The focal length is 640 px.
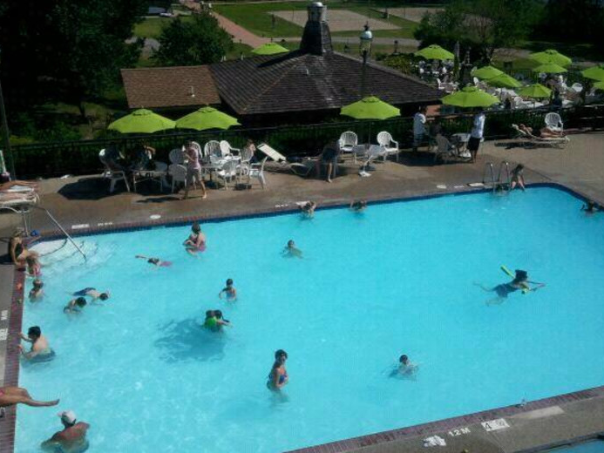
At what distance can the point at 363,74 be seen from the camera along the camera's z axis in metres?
21.2

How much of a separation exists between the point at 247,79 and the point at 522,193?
1107 cm

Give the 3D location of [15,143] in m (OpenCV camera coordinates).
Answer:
(-8.72, -2.53, 19.30)

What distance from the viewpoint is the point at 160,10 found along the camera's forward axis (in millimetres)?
69128

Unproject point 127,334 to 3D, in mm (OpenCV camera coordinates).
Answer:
(-3622, 2236, 13239)

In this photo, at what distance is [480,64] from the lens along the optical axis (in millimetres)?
37887

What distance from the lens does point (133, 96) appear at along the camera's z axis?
78.2ft

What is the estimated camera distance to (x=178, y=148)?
19.8 m

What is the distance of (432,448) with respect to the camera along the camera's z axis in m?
9.70

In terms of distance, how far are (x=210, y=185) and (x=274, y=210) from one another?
279 cm

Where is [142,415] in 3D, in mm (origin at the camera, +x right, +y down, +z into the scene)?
(-2768, 3273, 11061)

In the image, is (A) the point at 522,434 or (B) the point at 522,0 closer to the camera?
(A) the point at 522,434

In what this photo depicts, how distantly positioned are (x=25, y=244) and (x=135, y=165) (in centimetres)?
431

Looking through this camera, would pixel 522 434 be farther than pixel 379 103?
No

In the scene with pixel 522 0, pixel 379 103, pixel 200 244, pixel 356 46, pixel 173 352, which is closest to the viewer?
pixel 173 352

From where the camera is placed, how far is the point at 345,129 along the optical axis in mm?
21958

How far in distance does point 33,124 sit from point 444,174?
1850 cm

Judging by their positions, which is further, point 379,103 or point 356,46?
point 356,46

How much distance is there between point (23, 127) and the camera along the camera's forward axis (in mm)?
27841

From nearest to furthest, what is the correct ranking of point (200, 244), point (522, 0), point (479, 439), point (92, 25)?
point (479, 439) → point (200, 244) → point (92, 25) → point (522, 0)

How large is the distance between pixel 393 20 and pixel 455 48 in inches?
1449

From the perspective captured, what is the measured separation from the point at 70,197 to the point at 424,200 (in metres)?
10.4

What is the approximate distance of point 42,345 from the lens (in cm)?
1182
